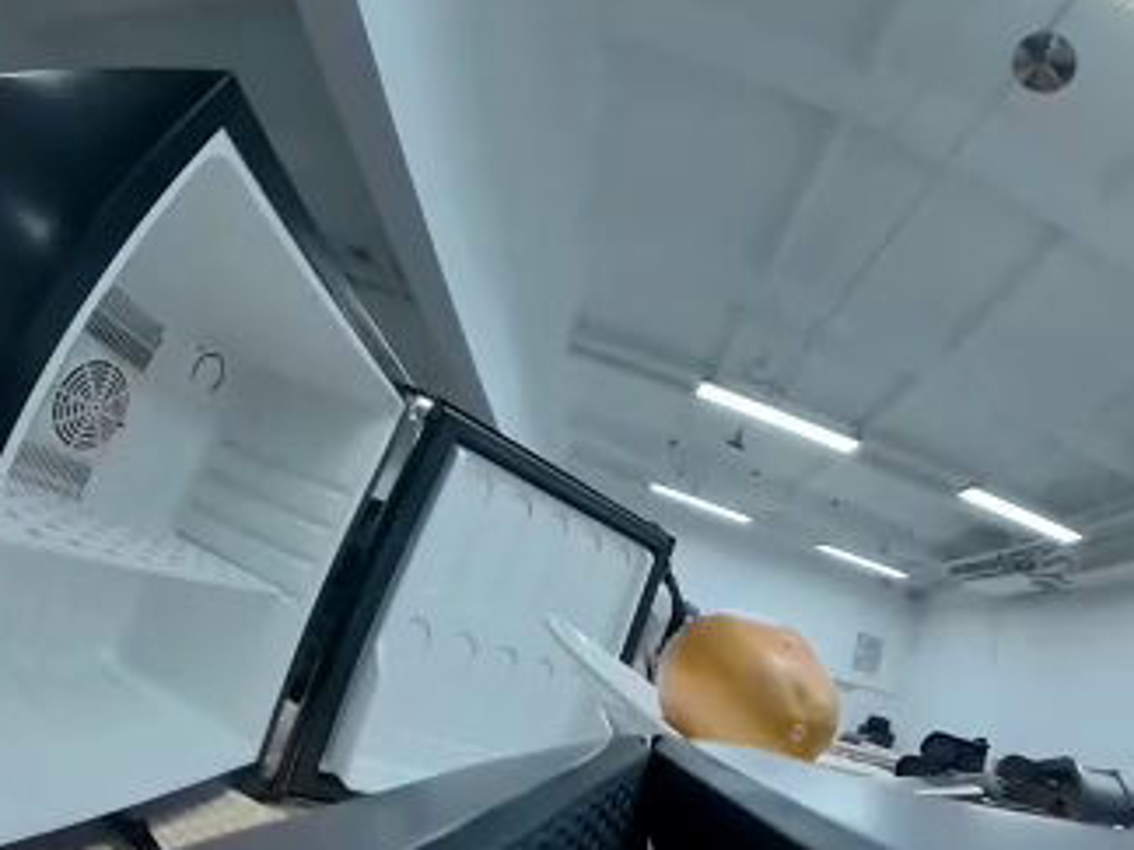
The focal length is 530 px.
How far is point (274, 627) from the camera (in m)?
0.478
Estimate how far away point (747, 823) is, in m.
0.076
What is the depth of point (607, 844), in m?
0.089
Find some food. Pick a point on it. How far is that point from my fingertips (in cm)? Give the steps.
Where the fingertips would meet: at (675, 714), depth ≈ 11.0 cm
Food: at (754, 683), depth ≈ 19.5 cm
Forward = object depth − fingertip depth = 19.5 − 11.0 = 8.5 cm
Right of the fingertips ≈ 3.7 cm
Down from the fingertips ≈ 2.9 cm
Total distance = √(forward² + right² + down²) = √(8.5² + 3.7² + 2.9²) = 9.7 cm
